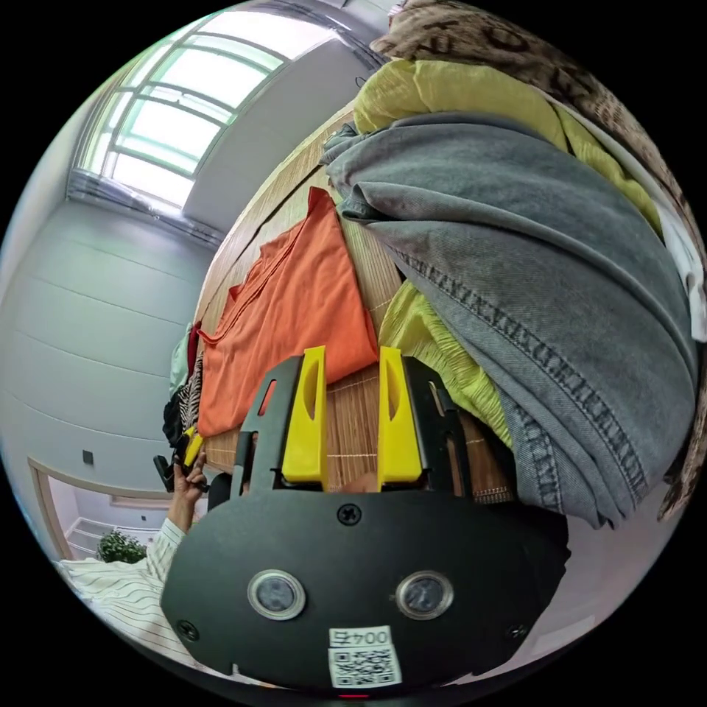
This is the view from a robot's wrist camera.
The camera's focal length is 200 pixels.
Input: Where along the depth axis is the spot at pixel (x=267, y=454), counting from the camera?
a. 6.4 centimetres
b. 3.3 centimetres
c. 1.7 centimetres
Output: a
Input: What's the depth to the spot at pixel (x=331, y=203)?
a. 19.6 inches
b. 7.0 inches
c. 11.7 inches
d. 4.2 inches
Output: c
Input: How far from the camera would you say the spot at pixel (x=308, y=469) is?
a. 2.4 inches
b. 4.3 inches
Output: a
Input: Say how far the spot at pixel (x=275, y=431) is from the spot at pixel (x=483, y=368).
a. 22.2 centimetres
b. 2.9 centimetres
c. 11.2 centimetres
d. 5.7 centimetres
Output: c
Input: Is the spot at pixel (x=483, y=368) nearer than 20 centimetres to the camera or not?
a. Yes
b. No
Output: a
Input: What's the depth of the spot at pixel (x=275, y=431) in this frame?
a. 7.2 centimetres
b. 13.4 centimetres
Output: a
